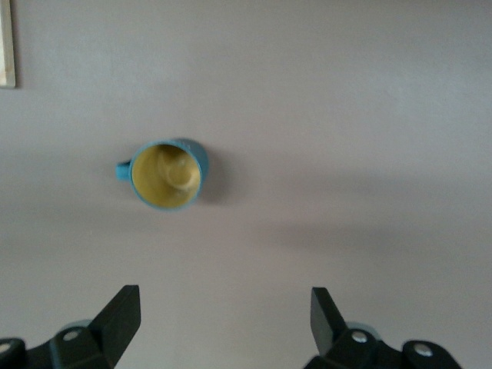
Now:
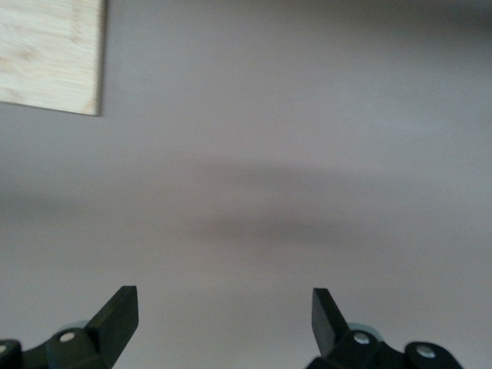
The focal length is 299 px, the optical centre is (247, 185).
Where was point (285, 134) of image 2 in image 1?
[214, 97]
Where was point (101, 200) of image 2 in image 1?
[30, 175]
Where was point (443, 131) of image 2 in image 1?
[415, 82]
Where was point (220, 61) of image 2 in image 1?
[132, 20]
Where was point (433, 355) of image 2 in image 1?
on the gripper
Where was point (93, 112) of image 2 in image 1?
[5, 83]
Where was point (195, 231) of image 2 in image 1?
[127, 207]
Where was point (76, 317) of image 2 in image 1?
[20, 294]
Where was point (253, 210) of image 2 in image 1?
[186, 183]
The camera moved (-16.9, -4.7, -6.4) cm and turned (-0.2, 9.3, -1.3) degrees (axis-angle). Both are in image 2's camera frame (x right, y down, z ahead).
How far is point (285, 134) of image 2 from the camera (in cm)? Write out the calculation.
Same point in image 1: (214, 97)
Lens distortion: small
Without the rotation = (214, 97) rotated by (0.2, -9.3, 1.3) degrees = (166, 92)
Parallax in x = 166 - 285 = -119 px
Pixels from centre = 166 - 247 = -81 px
Depth = (focal length * move right - pixels from centre * move ahead) / parallax = (299 * (-16.9) - (-81) * (-6.4)) / (-119) = (-5053.1 - 518.4) / (-119) = -5571.5 / (-119) = 46.8 cm
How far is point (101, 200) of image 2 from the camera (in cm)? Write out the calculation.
Same point in image 1: (30, 175)
Lens distortion: small
Without the rotation = (30, 175) rotated by (0.2, -9.3, 1.3) degrees = (-55, 166)
Parallax in x = -55 - 101 = -156 px
Pixels from centre = -55 - 247 = -302 px
Depth = (focal length * move right - pixels from centre * move ahead) / parallax = (299 * (-16.9) - (-302) * (-6.4)) / (-156) = (-5053.1 - 1932.8) / (-156) = -6985.9 / (-156) = 44.8 cm
